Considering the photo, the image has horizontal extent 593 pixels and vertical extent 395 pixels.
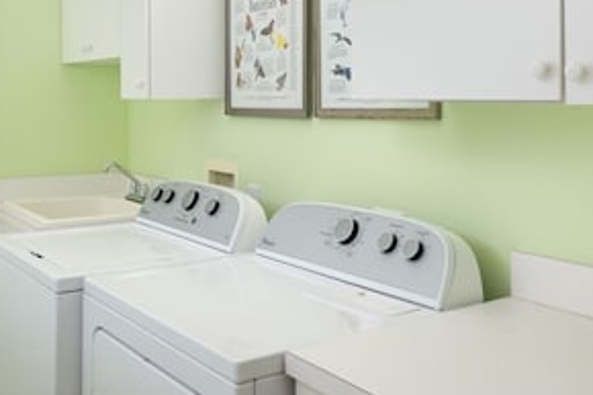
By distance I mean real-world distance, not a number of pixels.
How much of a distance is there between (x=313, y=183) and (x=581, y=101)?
115cm

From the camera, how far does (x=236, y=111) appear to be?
2372 mm

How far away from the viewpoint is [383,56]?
1366 millimetres

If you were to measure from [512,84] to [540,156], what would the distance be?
41 centimetres

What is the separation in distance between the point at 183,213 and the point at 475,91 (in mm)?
1260

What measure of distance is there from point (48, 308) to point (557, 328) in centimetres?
114

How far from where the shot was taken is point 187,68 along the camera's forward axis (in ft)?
7.76

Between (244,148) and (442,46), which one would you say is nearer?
(442,46)

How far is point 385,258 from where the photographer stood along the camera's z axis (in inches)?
62.9

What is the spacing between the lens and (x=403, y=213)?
180 cm

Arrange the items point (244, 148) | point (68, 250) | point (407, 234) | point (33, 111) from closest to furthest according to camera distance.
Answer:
point (407, 234) < point (68, 250) < point (244, 148) < point (33, 111)

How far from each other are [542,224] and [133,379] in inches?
35.1

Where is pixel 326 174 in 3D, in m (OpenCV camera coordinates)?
(0.09, -0.07, 2.08)

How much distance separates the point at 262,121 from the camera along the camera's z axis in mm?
2326

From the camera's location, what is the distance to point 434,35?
1249 mm

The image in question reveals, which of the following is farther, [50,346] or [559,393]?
[50,346]

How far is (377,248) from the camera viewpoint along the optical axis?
5.33 ft

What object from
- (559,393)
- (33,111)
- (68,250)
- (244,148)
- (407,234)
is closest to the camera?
(559,393)

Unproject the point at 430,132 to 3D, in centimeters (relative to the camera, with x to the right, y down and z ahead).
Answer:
(33, -16, 174)

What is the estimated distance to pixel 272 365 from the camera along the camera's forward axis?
1.21m

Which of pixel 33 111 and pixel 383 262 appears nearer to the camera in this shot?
pixel 383 262

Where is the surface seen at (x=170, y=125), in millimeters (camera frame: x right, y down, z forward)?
(-504, -292, 2888)

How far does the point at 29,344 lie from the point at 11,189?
128cm
